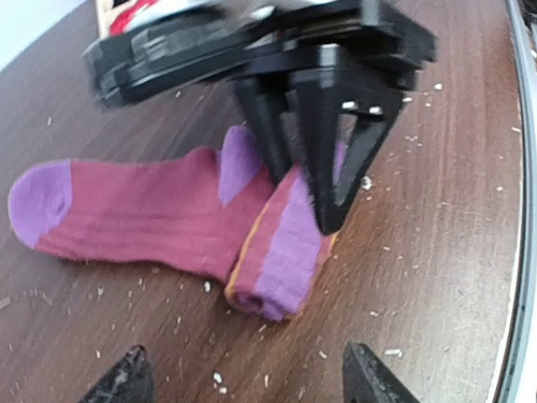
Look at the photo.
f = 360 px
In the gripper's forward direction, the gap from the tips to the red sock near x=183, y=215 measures 4.7 in.
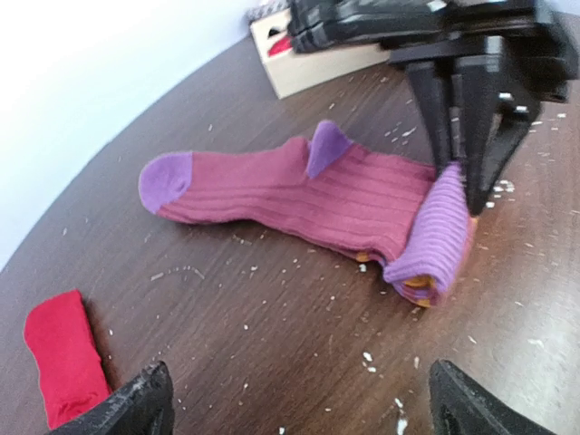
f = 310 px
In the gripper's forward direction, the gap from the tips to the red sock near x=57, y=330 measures 3.0 in.
